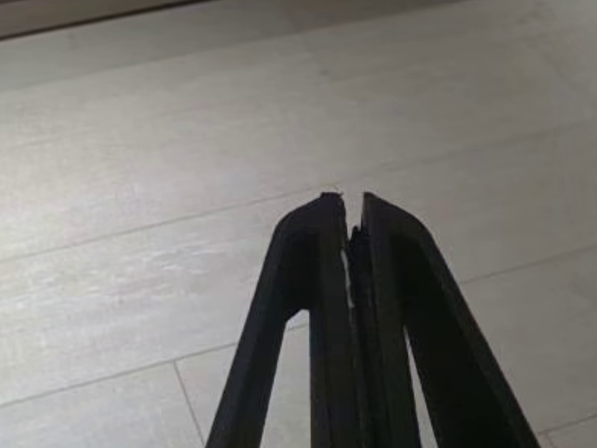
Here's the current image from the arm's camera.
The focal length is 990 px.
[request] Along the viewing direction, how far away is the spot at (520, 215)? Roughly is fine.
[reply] 1.12 metres
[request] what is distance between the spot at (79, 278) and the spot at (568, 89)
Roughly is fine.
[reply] 0.67 metres
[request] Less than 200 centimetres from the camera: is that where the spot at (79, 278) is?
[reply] yes
